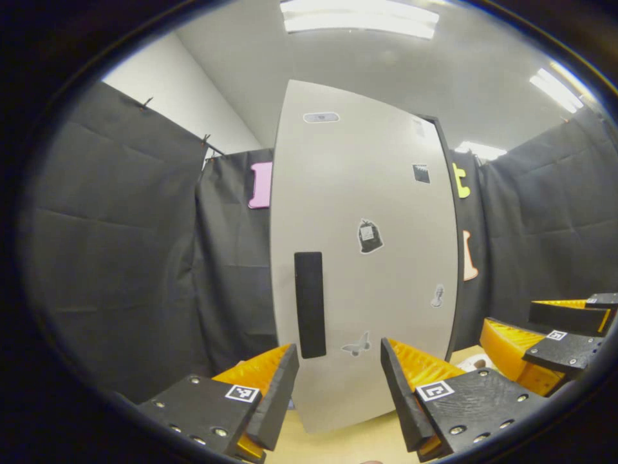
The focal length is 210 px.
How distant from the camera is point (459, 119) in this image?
1561 mm

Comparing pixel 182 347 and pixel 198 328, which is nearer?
pixel 182 347

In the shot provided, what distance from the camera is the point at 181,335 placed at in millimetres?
771

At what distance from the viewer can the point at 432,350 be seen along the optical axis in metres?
0.288

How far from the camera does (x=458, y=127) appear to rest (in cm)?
171.3

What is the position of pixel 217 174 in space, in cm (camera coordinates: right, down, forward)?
(-57.7, -39.9, 115.8)

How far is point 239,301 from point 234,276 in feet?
0.494

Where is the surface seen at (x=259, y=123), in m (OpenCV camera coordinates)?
(-0.664, -1.543, 2.227)

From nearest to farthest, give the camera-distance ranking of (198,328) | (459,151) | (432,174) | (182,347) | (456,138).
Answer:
(432,174)
(182,347)
(198,328)
(459,151)
(456,138)

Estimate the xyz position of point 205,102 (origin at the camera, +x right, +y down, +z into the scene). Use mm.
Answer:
(-1022, -1358, 1390)

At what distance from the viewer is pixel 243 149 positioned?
2.169 m

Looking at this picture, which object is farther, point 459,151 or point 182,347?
point 459,151

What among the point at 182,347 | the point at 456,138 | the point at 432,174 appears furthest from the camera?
the point at 456,138

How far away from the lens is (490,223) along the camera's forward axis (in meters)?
0.853

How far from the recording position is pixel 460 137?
1.898m

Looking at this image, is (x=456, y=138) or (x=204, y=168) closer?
(x=204, y=168)

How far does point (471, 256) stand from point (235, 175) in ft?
4.816

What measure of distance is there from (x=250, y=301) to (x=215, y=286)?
0.206m

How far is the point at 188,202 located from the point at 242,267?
1.712 ft

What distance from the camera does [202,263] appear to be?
99.6 centimetres

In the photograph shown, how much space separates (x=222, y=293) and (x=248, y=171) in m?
0.783

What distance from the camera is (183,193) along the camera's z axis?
0.993 meters

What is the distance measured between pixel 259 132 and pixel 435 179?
2675mm
